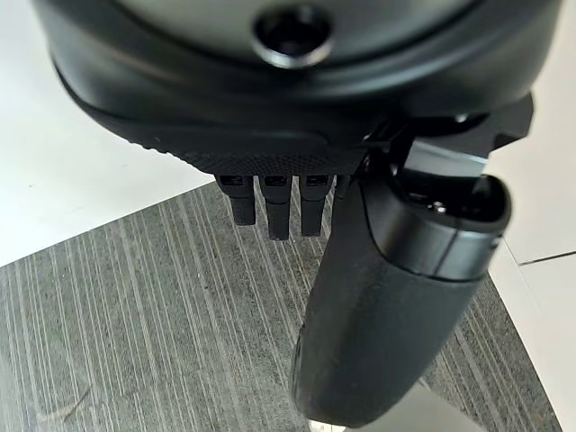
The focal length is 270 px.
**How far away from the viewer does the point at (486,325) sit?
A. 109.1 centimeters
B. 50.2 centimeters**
B.

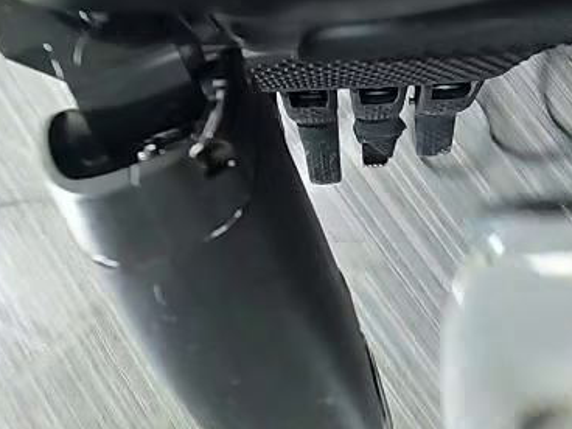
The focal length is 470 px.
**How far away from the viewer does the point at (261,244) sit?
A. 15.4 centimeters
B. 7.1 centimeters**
B.

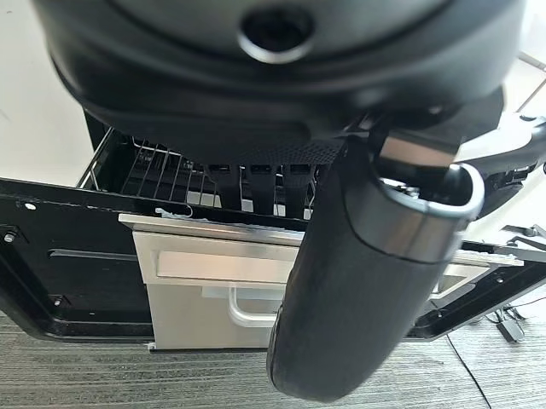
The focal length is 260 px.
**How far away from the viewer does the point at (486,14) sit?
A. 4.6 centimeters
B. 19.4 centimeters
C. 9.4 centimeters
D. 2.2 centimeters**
A.

